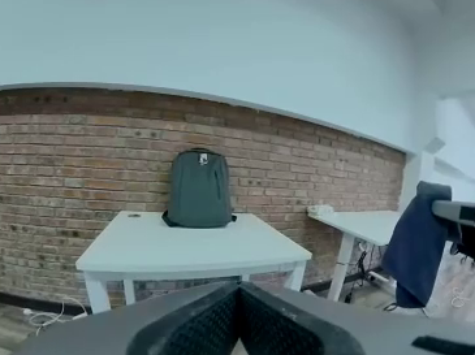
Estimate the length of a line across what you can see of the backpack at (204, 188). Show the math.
Real span ≈ 28.8 cm
Opposite edges: (169, 188), (229, 188)
Span in pixels = 229 - 169 = 60 px
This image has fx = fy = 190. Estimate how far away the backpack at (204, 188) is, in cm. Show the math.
Distance = focal length * real span / span in pixels = 190 * 28.8 / 60 = 91.2 cm
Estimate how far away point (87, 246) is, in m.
0.980
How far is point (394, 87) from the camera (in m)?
1.415
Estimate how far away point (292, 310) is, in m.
0.074
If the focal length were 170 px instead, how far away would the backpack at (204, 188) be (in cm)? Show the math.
Distance = focal length * real span / span in pixels = 170 * 28.8 / 60 = 81.6 cm
